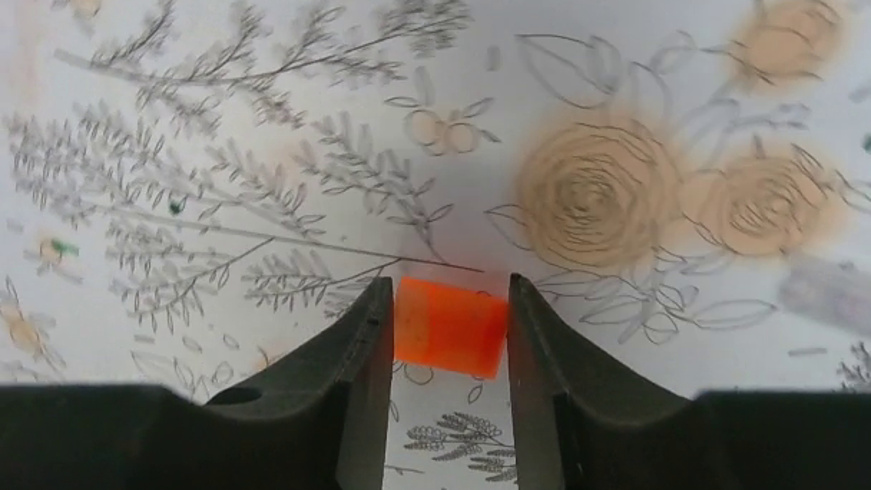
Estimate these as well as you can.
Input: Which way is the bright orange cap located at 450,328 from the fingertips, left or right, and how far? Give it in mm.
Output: left 1 mm
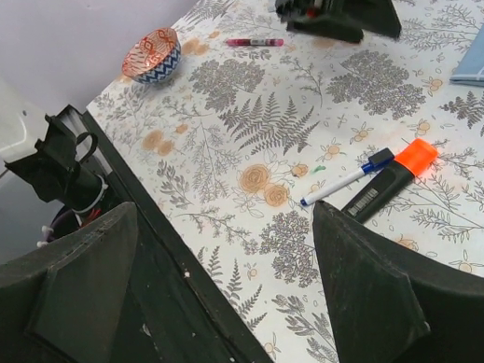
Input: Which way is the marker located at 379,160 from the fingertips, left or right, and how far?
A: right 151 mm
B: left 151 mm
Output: A
